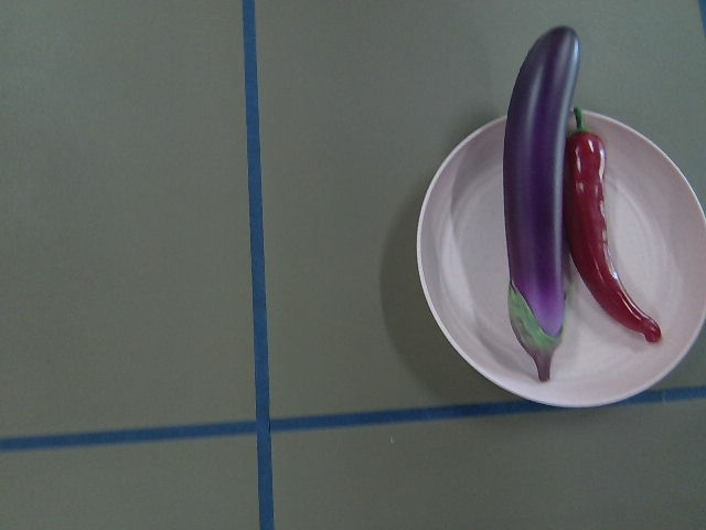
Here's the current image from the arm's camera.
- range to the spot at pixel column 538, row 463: 381 mm
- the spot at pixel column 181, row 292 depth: 379 mm
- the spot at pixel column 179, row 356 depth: 372 mm
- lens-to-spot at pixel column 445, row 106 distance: 418 mm
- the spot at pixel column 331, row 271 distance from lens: 390 mm
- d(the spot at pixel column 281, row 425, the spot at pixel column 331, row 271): 118 mm
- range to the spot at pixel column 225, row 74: 409 mm
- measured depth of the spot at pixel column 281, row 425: 370 mm
